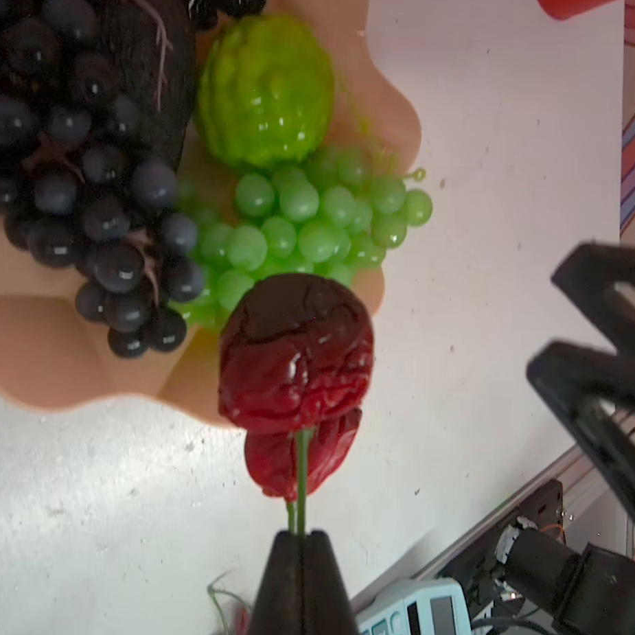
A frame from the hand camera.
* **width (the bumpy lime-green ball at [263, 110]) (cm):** 6.2
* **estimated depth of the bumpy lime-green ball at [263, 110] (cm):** 20.3
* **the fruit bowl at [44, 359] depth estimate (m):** 0.187
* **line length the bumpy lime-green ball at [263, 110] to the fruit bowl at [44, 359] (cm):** 13.5
